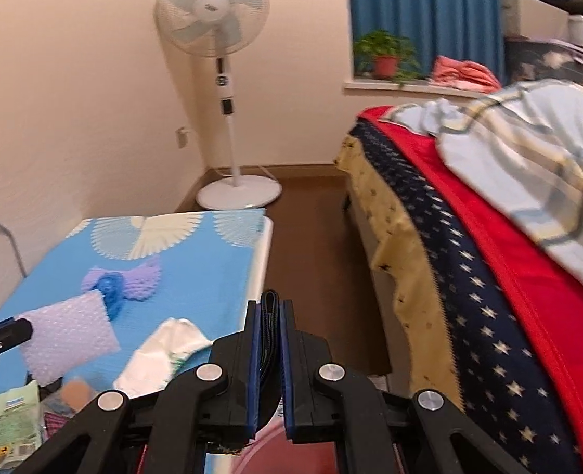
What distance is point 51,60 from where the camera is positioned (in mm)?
482

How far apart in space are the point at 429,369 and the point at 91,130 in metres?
0.889

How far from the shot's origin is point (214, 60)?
135.7 cm

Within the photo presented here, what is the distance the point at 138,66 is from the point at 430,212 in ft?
3.308

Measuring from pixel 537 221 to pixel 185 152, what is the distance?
1.368 meters

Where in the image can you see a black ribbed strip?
(268, 340)

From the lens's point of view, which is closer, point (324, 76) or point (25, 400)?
point (25, 400)

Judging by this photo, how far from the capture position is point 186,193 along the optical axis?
4.565ft

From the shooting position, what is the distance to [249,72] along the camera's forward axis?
1381 mm

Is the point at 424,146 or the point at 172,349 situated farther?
the point at 424,146

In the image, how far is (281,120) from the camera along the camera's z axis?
4.976 feet

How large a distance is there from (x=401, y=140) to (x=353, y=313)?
1.610 feet

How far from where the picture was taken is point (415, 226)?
1.483 ft

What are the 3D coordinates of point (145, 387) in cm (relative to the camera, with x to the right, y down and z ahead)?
(-15.7, 16.7, 29.6)

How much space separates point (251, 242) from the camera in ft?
1.807

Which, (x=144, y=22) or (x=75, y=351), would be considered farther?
(x=144, y=22)

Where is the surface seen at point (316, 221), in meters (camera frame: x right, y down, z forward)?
(0.103, -0.062, 1.321)

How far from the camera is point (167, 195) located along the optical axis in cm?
119.9
